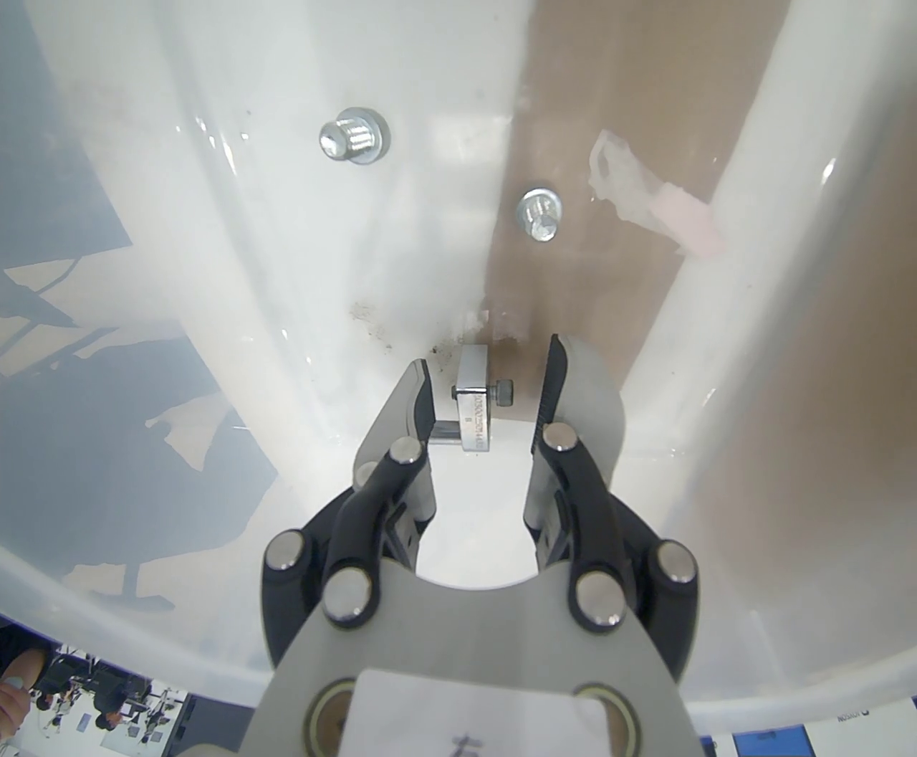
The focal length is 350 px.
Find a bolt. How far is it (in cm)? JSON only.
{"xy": [354, 137], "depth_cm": 8.4}
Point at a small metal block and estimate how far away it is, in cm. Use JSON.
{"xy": [475, 410], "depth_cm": 11.6}
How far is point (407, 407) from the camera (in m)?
0.104
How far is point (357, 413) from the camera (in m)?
0.157
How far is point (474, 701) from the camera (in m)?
0.045
